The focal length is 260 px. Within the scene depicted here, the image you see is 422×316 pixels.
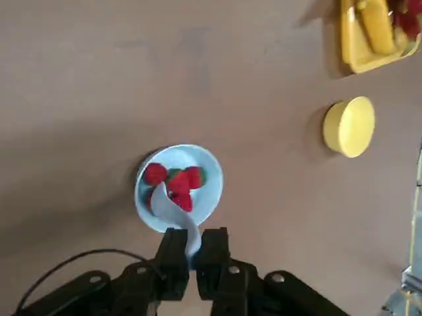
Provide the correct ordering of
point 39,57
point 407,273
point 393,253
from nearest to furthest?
point 39,57, point 393,253, point 407,273

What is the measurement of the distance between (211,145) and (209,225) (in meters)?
0.13

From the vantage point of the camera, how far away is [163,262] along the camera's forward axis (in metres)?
0.11

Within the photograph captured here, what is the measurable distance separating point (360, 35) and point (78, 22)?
517mm

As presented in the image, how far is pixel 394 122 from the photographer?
661 mm

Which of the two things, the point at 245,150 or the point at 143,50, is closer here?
the point at 143,50

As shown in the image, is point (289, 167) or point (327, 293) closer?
point (289, 167)

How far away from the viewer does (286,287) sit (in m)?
0.10

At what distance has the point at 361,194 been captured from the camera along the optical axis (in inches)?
25.41

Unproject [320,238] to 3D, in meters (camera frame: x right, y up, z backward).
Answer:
(0.252, -0.183, -0.594)

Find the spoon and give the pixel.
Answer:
(175, 214)

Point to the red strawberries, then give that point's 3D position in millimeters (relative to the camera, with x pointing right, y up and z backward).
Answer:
[178, 182], at (-44, -28, -330)

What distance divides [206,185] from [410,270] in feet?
3.21

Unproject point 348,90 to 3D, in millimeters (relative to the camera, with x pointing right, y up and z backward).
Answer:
(286, 149, -535)

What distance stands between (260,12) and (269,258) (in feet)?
1.47

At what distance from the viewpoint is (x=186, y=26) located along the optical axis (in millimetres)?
335

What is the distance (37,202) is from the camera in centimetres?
28.9

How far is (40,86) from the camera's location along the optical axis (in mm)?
269

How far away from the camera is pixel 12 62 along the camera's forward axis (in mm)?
254
